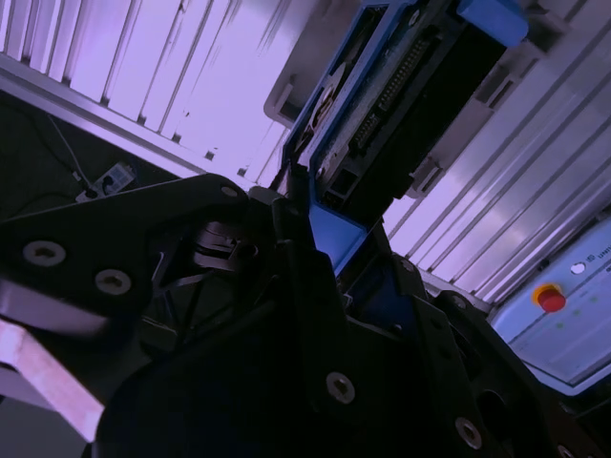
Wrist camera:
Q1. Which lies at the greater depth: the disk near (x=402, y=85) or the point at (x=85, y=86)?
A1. the point at (x=85, y=86)

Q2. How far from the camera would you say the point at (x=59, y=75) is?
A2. 37.6cm

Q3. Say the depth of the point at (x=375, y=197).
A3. 11.7cm

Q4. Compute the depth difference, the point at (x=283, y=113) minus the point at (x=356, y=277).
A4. 24.8cm

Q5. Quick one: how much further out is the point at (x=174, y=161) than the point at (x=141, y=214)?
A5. 34.0cm

